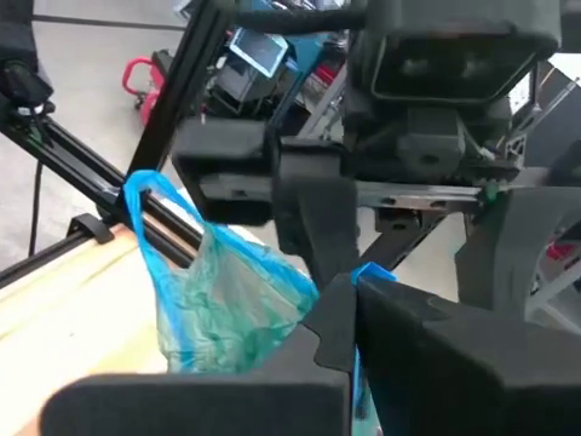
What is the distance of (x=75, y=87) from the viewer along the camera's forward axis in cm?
223.9

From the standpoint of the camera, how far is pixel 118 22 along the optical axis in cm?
313.1

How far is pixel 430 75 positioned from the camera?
124 millimetres

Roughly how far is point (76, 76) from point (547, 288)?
330.9 cm

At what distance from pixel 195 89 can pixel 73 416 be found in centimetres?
51.7

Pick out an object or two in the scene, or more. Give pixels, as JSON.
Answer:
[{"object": "bag", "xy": [225, 313]}]

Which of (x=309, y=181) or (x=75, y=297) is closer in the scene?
(x=309, y=181)

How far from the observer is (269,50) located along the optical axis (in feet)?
7.553

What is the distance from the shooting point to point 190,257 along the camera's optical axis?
0.642 metres

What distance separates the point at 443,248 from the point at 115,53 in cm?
295.4

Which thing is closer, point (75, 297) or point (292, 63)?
point (75, 297)

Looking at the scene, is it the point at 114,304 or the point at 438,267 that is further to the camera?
the point at 438,267

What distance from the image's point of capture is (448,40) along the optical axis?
0.349ft

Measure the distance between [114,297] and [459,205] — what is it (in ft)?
1.655

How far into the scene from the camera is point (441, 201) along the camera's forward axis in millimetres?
157

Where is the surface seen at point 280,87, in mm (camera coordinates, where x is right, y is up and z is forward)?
(-65, 871, 2635)

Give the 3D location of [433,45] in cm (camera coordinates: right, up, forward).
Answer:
(4.1, 4.9, 10.9)

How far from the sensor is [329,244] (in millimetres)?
137
